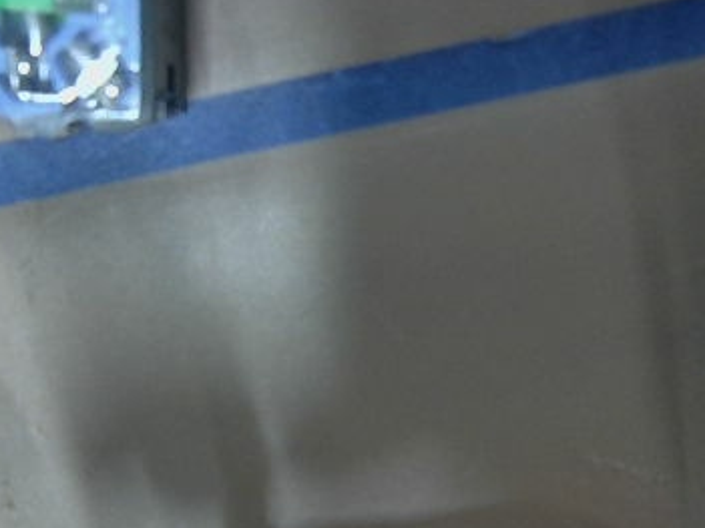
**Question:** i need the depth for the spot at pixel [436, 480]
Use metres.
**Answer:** That's 0.169 metres.

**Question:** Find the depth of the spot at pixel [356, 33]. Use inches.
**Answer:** 6.1 inches from the camera.

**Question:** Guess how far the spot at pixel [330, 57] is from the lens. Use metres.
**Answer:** 0.156 metres.

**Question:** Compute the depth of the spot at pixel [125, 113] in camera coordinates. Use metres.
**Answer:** Somewhere near 0.131 metres.

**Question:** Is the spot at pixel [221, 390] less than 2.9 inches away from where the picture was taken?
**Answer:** No

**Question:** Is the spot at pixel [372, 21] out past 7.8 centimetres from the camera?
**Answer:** Yes

